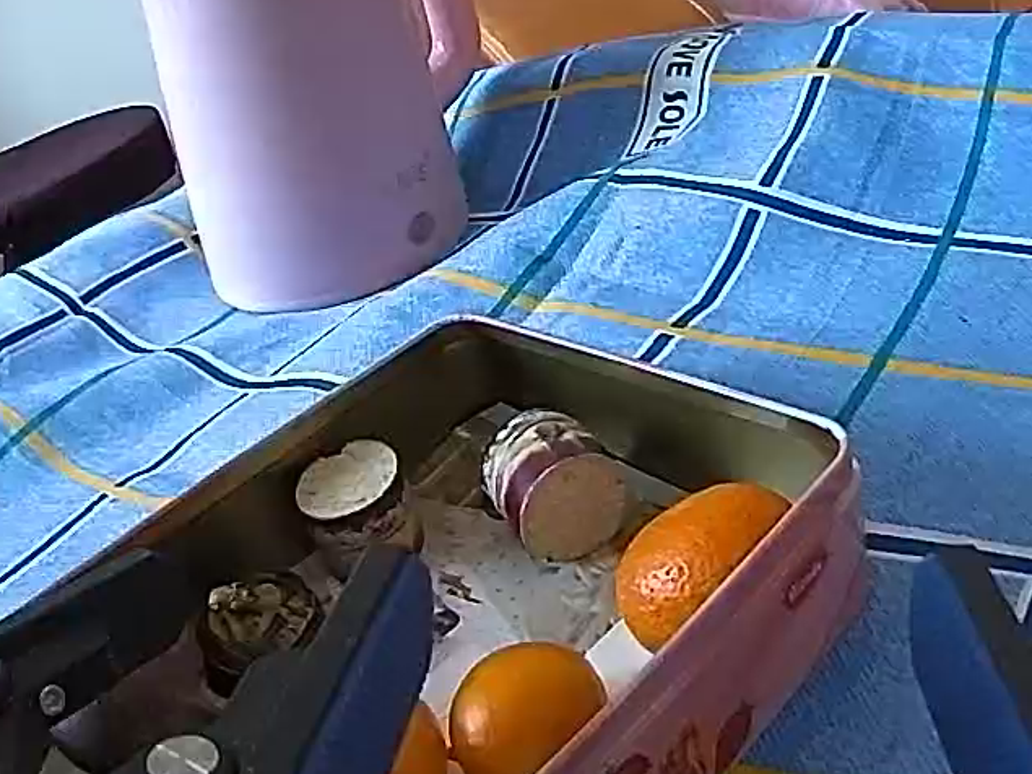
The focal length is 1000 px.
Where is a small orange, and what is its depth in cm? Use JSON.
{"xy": [685, 552], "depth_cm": 21.5}
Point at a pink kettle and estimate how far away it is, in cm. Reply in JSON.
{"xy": [306, 90], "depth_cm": 40.8}
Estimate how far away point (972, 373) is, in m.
0.313
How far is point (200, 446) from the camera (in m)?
0.347
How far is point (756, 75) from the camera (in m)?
0.463
